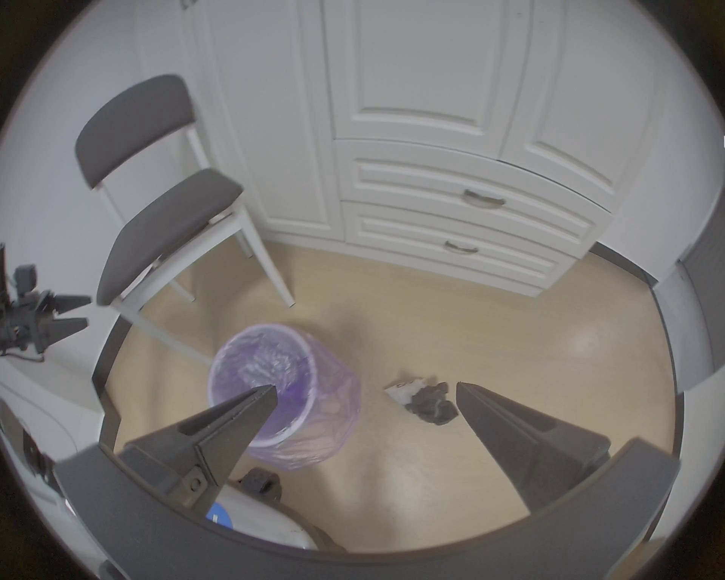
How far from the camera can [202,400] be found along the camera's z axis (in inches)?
18.74

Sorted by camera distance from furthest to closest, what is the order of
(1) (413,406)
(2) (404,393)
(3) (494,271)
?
1. (3) (494,271)
2. (2) (404,393)
3. (1) (413,406)

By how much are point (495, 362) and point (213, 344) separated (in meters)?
0.96

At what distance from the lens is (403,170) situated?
17.31 inches

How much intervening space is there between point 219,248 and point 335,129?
0.86 meters

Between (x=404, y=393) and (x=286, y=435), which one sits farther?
(x=404, y=393)

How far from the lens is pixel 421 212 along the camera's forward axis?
20.72 inches

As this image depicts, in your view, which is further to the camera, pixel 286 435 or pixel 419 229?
pixel 419 229

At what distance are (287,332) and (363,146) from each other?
18.14 inches

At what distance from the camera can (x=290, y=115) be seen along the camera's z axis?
38.0 centimetres

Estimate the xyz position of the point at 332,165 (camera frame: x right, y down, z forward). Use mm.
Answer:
(-83, -346, 483)

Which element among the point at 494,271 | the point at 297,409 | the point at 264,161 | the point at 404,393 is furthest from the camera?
the point at 494,271

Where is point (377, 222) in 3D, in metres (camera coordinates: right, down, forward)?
(0.048, -0.217, 0.608)

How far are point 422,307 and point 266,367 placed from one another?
0.50m

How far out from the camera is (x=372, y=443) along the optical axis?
0.43 metres

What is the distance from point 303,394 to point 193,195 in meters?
0.48

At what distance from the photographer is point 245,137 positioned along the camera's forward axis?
1.470ft

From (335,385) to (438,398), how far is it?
0.21 meters

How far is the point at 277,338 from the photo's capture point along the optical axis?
0.38 metres

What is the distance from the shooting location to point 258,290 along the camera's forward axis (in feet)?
2.35

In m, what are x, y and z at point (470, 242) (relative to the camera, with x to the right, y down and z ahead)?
(0.334, -0.147, 0.551)

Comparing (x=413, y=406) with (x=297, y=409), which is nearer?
(x=297, y=409)

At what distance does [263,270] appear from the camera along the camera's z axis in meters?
0.78
